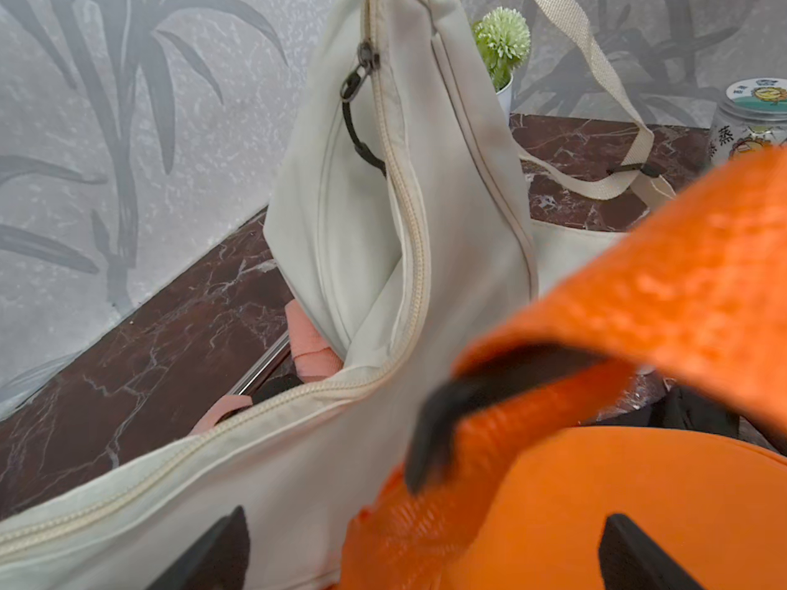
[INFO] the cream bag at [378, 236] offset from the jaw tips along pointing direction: 12.3 cm
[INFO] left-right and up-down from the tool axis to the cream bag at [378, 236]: Left by 2.1 cm; up by 2.4 cm
